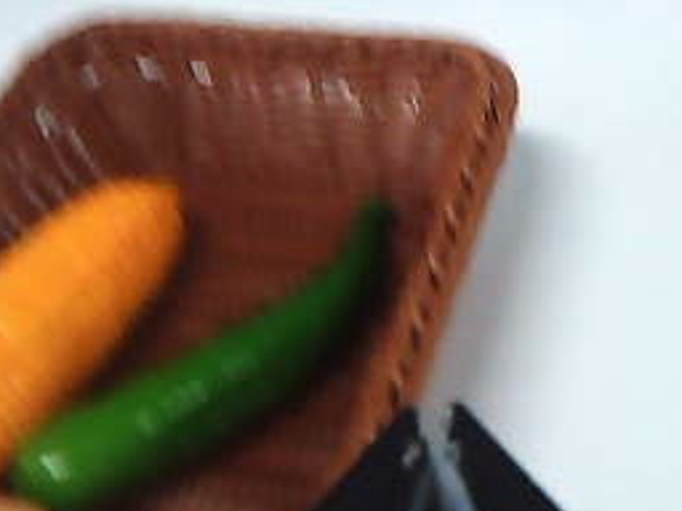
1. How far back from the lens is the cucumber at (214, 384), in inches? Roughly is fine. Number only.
15
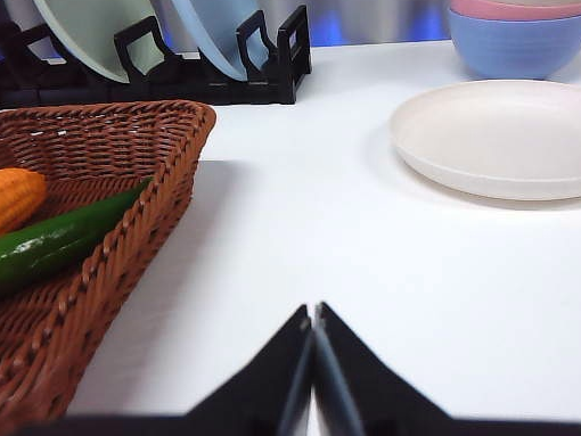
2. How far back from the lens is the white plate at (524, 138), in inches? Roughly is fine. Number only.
17
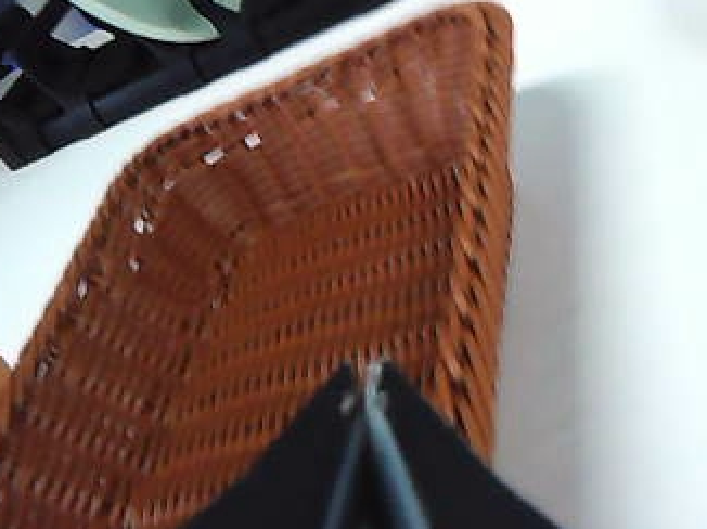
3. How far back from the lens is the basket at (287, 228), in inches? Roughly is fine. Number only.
17
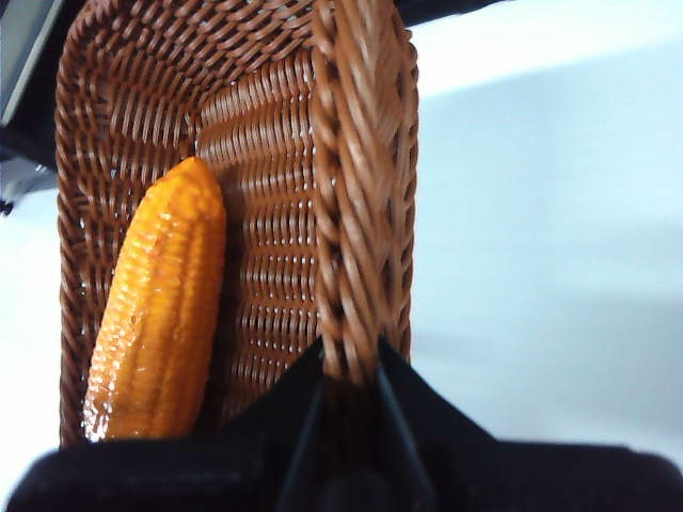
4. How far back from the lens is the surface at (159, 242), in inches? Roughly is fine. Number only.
8
